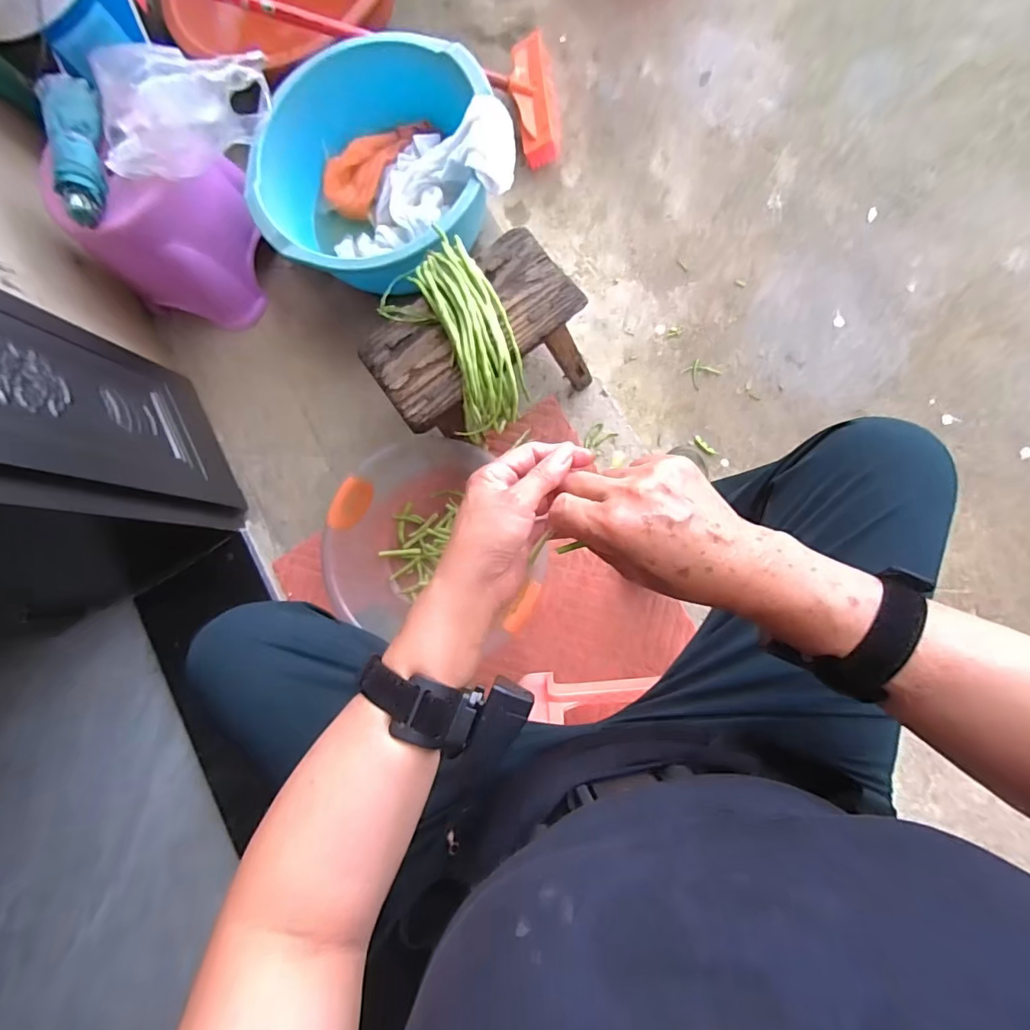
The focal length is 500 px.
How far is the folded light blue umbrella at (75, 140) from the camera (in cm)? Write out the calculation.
Edge pixels: (63, 71), (92, 227)
Physical span ≈ 18.8 cm
Span in the image = √((92 − 63)² + (227 − 71)²) = 159 px
Depth = focal length × physical span / span in the image = 500 × 18.8 / 159 = 59.1 cm
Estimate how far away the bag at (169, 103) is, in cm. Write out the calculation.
Edge pixels: (100, 102), (269, 102)
Physical span ≈ 21.2 cm
Span in the image = 269 − 100 = 169 px
Depth = focal length × physical span / span in the image = 500 × 21.2 / 169 = 62.7 cm
